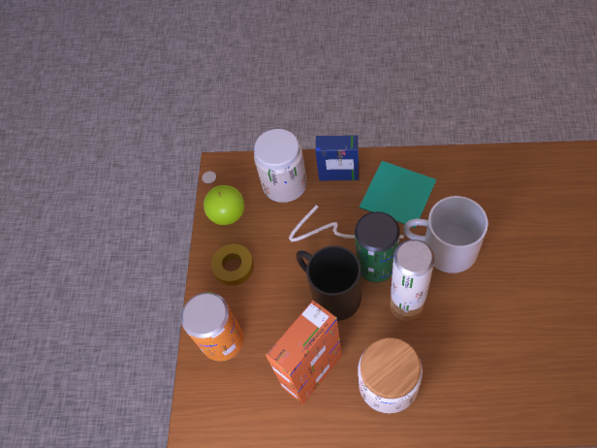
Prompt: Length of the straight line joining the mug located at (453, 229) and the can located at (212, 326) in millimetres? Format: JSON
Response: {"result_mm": 426}

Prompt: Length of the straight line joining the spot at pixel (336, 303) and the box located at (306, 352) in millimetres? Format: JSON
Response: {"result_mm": 145}

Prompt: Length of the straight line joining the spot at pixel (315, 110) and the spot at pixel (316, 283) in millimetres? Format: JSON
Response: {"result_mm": 1386}

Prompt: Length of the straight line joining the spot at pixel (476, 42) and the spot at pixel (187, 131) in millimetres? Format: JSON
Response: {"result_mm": 1156}

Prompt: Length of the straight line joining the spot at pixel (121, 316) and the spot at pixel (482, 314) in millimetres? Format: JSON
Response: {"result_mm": 1316}

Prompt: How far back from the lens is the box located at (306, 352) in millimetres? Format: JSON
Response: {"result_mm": 758}

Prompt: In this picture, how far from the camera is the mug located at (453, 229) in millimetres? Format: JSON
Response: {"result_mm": 1006}

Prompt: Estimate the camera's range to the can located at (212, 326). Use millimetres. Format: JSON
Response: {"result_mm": 844}

